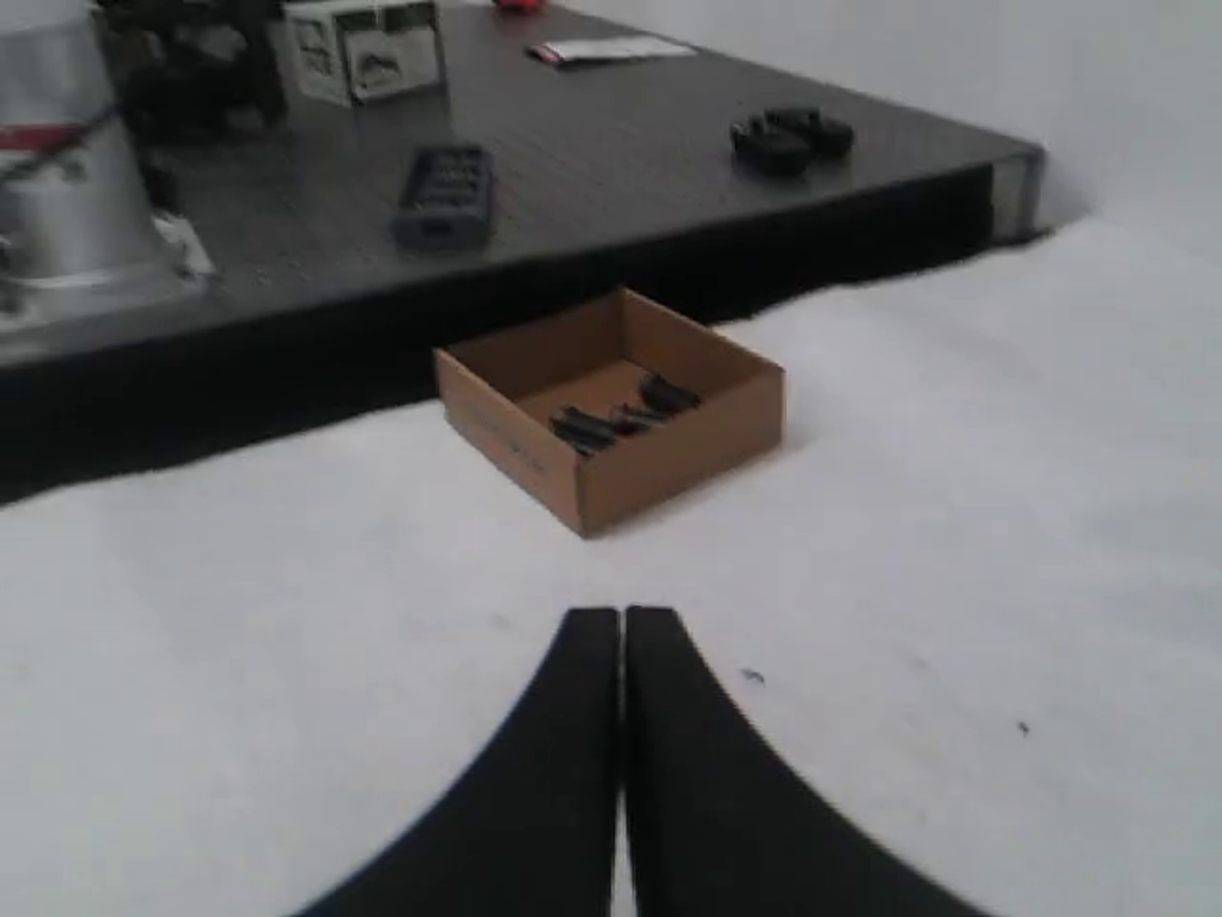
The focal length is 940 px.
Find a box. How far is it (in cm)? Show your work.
Location: (686, 449)
Endpoints: (482, 453), (771, 359)
Span in the image = sqrt((771 - 482)^2 + (453 - 359)^2) = 304 px
Physical span: about 17.5 cm
Distance = focal length * physical span / span in the image = 940 * 17.5 / 304 = 54.1 cm
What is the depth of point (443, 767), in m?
0.37
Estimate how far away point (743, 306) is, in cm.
76.3
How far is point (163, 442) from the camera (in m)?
0.59
